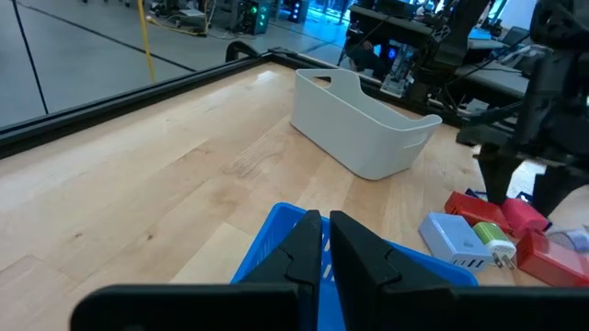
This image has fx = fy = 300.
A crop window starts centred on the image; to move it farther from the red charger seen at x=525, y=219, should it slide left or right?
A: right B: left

B

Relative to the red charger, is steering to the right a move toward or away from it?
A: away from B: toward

B

